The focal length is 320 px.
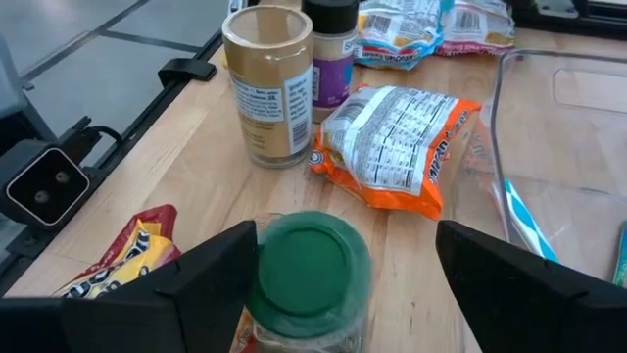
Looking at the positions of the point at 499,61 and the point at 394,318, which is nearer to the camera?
the point at 394,318

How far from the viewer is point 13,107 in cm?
43.9

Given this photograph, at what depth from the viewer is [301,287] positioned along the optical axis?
0.10 m

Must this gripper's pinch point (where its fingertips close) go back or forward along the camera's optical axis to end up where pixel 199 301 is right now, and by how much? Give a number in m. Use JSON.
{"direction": "back", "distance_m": 0.042}

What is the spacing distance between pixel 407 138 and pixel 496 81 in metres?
0.20

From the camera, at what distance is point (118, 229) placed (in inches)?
9.15

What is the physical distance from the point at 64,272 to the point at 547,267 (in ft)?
0.87

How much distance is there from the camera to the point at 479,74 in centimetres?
37.1

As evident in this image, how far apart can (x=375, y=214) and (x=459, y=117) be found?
0.349 feet

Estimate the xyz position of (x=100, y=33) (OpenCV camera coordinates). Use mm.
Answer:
(-1394, -943, 2044)

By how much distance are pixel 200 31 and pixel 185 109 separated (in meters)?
2.07

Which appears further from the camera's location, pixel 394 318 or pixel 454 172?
pixel 454 172

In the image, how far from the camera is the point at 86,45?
1.96m

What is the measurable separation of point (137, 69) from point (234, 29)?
193.1 cm

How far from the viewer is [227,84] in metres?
0.35

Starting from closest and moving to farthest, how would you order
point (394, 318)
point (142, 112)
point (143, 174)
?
point (394, 318)
point (143, 174)
point (142, 112)

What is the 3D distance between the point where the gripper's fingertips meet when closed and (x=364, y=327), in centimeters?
11.3

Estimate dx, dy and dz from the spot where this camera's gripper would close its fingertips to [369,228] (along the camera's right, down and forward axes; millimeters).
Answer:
(30, 19, 130)

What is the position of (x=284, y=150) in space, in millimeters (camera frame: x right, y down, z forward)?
(-24, -23, 254)

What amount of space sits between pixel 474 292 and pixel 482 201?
196 millimetres

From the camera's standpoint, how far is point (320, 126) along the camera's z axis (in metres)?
0.28

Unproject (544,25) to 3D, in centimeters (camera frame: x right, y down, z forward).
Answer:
(31.4, -21.2, 43.3)

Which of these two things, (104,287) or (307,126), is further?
(307,126)

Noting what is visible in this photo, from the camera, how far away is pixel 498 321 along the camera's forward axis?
7.7 cm

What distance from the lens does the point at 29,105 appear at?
0.49 metres

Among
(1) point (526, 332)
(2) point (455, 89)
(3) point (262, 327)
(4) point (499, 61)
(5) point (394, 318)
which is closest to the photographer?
(1) point (526, 332)

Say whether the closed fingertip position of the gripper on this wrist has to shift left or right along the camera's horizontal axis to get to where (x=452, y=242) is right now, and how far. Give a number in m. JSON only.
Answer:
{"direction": "right", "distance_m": 0.031}
